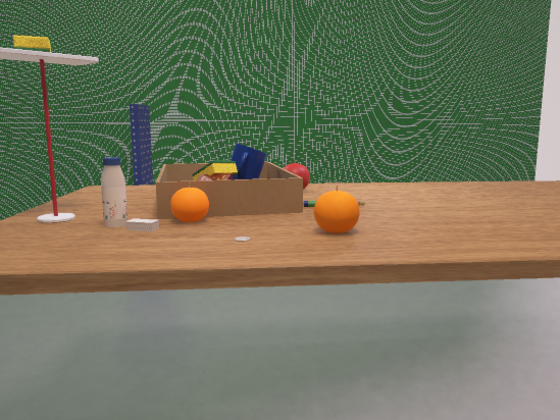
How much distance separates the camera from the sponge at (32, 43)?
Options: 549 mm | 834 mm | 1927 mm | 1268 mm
834 mm
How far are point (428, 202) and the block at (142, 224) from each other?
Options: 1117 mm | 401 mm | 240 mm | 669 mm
669 mm
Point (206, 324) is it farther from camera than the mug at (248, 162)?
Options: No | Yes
Yes
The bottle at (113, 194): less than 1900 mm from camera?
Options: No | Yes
Yes
